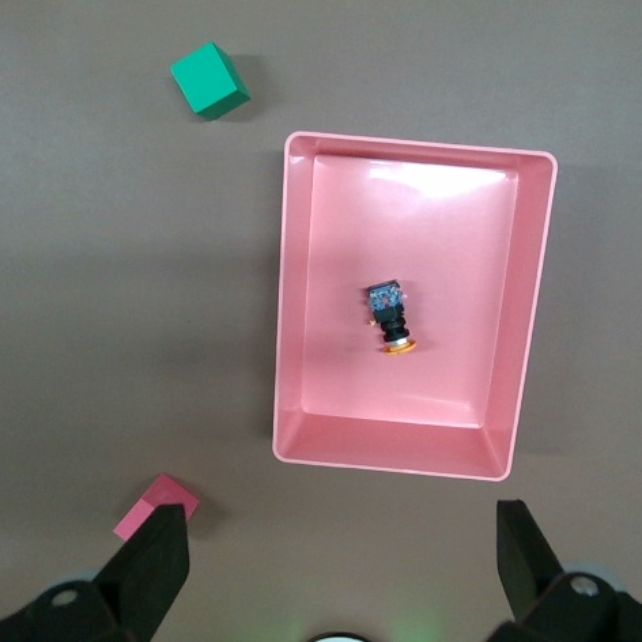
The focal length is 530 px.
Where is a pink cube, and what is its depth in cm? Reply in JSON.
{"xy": [163, 491], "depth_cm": 63.8}
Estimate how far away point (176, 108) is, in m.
0.56
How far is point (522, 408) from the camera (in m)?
0.62
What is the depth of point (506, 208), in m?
0.56
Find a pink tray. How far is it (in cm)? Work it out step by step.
Position in the image: (442, 219)
Edge pixels: (280, 296), (532, 317)
Size in pixels = sqrt((532 - 280)**2 + (317 - 296)**2) = 253 px
Actual size ~ 24.6 cm
Distance = focal length * actual size / size in pixels = 530 * 24.6 / 253 = 51.5 cm
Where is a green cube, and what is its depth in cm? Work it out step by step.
Position in the image: (208, 80)
Edge pixels: (185, 96), (234, 68)
Size in pixels = sqrt((234 - 185)**2 + (96 - 68)**2) = 56 px
Actual size ~ 5.6 cm
Distance = focal length * actual size / size in pixels = 530 * 5.6 / 56 = 53.0 cm
